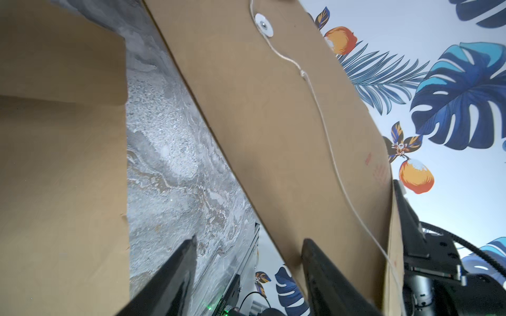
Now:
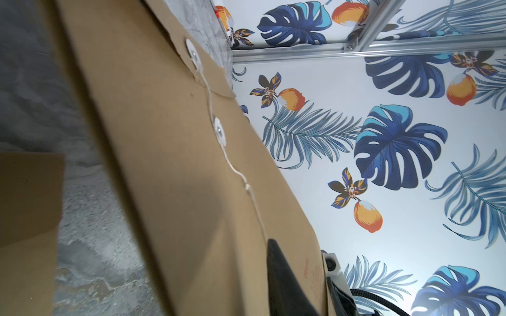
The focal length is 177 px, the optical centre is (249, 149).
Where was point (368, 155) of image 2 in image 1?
[430, 107]
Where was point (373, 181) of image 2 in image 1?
[431, 138]
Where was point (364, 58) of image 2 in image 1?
out of view
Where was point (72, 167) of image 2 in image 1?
[131, 57]
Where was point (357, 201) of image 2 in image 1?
[406, 159]
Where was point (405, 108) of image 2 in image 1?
[498, 46]
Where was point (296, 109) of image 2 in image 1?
[344, 53]
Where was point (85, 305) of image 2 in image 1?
[150, 190]
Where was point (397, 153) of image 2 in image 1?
[471, 106]
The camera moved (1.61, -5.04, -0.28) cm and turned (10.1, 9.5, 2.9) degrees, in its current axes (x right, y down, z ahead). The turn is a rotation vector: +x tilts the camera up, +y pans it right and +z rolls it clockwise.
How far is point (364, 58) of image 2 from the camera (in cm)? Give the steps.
Match in image 1: out of view, so can't triangulate
Estimated depth ~ 57.4 cm
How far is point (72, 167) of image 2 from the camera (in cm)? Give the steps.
Match in image 1: (131, 57)
Lens distortion: small, but non-square pixels can throw off triangulation
Estimated depth ~ 13.3 cm
